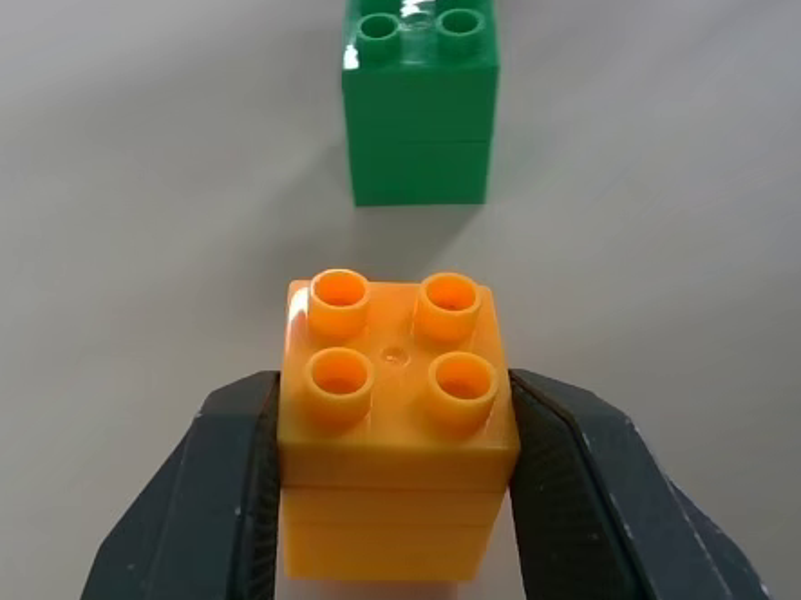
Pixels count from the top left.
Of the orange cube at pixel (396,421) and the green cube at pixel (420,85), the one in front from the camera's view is the orange cube.
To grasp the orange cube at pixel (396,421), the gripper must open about 0.030 m.
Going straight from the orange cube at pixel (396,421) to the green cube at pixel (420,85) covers 0.081 m.
